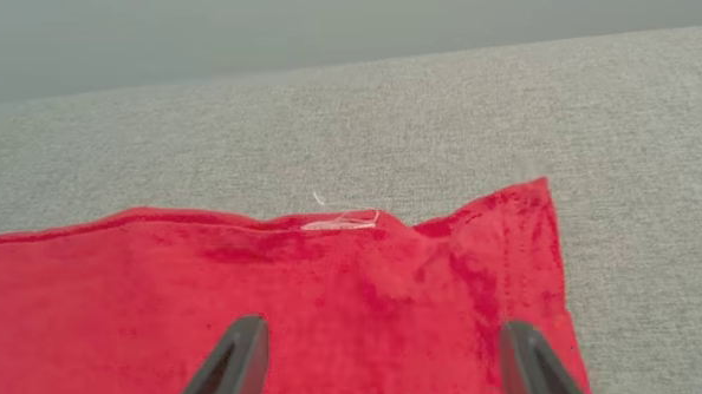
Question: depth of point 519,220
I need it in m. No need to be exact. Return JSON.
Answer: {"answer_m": 0.19}

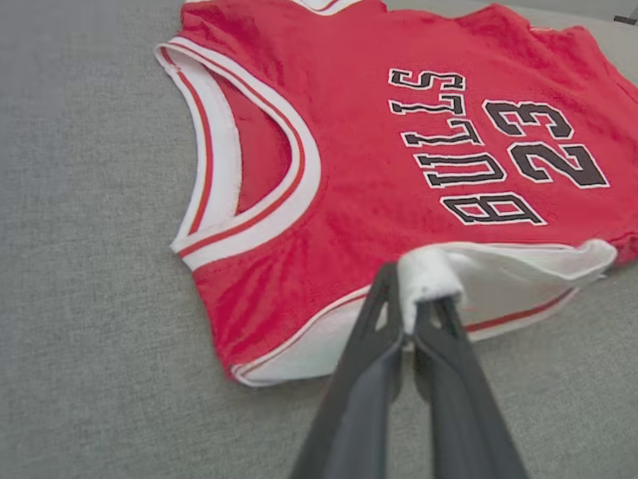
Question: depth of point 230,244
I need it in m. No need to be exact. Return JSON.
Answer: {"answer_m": 0.22}

